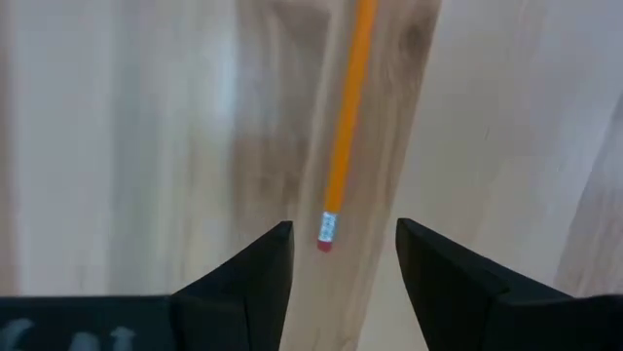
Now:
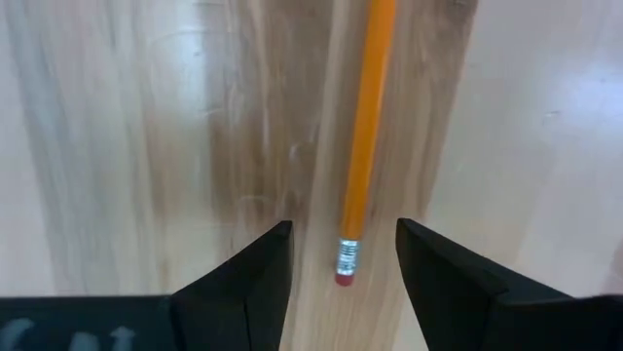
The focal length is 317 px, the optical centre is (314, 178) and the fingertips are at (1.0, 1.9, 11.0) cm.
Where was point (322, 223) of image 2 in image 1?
[310, 200]
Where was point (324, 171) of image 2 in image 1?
[314, 159]
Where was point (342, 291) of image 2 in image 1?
[323, 255]
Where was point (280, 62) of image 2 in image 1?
[288, 76]
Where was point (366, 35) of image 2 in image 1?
[349, 61]
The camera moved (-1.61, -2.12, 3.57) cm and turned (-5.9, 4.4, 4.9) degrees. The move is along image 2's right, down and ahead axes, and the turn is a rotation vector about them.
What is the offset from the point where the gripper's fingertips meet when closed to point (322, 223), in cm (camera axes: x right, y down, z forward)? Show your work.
In image 1: (310, 200)
Lens distortion: small
Without the rotation = (310, 200) rotated by (5.9, -4.4, -4.9) degrees = (286, 169)
Shift in y = 169 - 223 = -54 px
Pixels from centre = 169 - 178 = -9 px
Depth = (focal length * move down - pixels from centre * move ahead) / shift = (317 * (-2.12) - (-9) * 3.57) / (-54) = (-672.04 - (-32.13)) / (-54) = -639.91 / (-54) = 11.9 cm
Right of the camera = (x - centre x) * depth / focal length = (322 - 314) * 11.9 / 317 = 0.3 cm
Down from the camera = (y - centre y) * depth / focal length = (223 - 178) * 11.9 / 317 = 1.7 cm
From the fingertips = (right, down, depth) - fingertips = (0.3, 1.7, 11.9) - (1.0, 1.9, 11.0) = (-0.7, -0.2, 0.9) cm
Between the fingers? maybe
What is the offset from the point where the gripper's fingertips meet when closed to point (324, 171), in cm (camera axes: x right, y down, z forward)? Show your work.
In image 1: (314, 159)
Lens distortion: small
Without the rotation = (314, 159) rotated by (5.9, -4.4, -4.9) degrees = (286, 127)
Shift in y = 127 - 171 = -44 px
Pixels from centre = 127 - 178 = -51 px
Depth = (focal length * move down - pixels from centre * move ahead) / shift = (317 * (-2.12) - (-51) * 3.57) / (-44) = (-672.04 - (-182.07)) / (-44) = -489.97 / (-44) = 11.1 cm
Right of the camera = (x - centre x) * depth / focal length = (324 - 314) * 11.1 / 317 = 0.4 cm
Down from the camera = (y - centre y) * depth / focal length = (171 - 178) * 11.1 / 317 = -0.2 cm
From the fingertips = (right, down, depth) - fingertips = (0.4, -0.2, 11.1) - (1.0, 1.9, 11.0) = (-0.6, -2.1, 0.1) cm
Between the fingers? no
